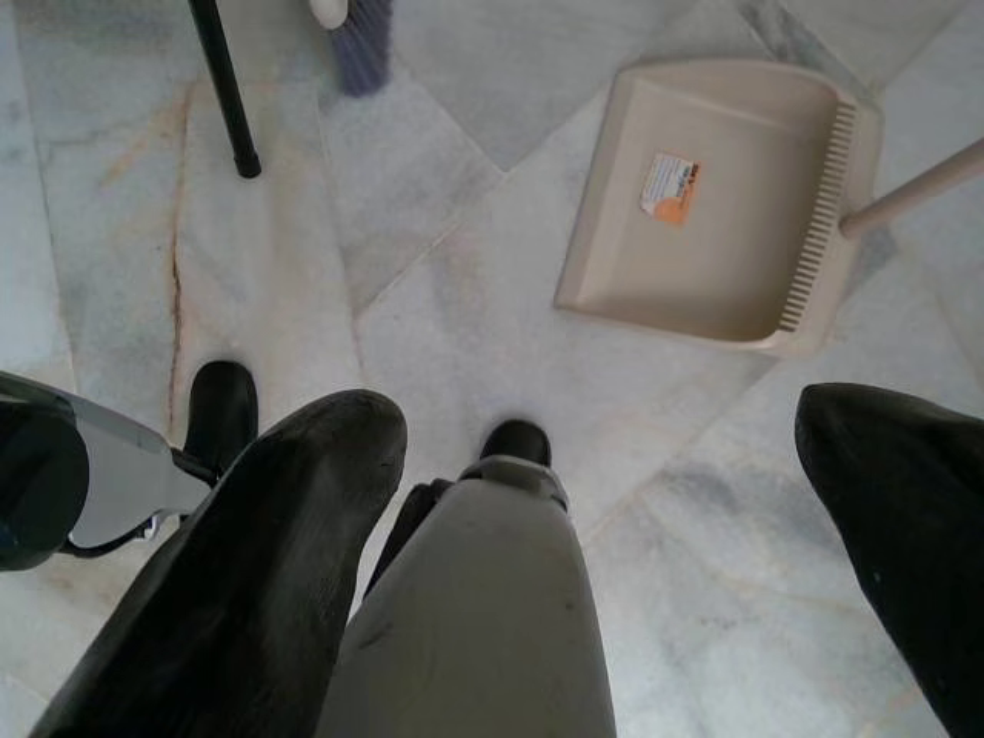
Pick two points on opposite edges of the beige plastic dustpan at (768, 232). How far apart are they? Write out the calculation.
Physical size ≈ 25.5 cm
Edges: (740, 347), (809, 71)
Size in pixels = √((809 - 740)² + (347 - 71)²) = 284 px
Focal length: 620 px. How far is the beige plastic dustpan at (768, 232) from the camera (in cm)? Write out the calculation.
Depth = focal length · physical size / size in pixels = 620 · 25.5 / 284 = 55.7 cm
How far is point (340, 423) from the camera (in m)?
0.09
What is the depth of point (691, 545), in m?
0.63
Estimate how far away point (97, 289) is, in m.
0.66
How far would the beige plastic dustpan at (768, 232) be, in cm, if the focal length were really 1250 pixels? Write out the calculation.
Depth = focal length · physical size / size in pixels = 1250 · 25.5 / 284 = 112.2 cm
